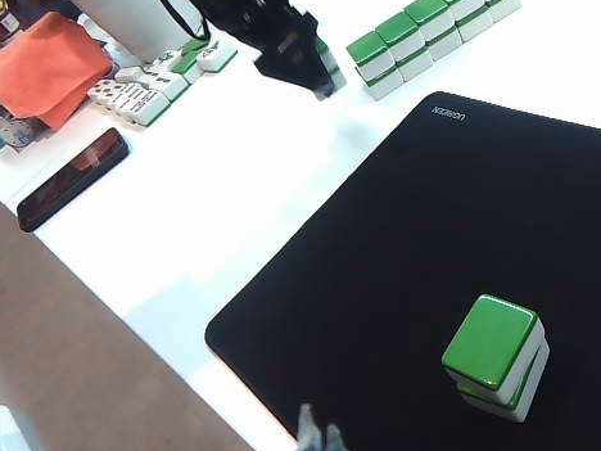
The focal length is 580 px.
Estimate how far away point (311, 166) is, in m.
0.534
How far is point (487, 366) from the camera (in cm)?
27.7
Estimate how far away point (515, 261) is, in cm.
36.4
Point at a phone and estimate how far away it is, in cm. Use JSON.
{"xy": [71, 176], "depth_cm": 71.7}
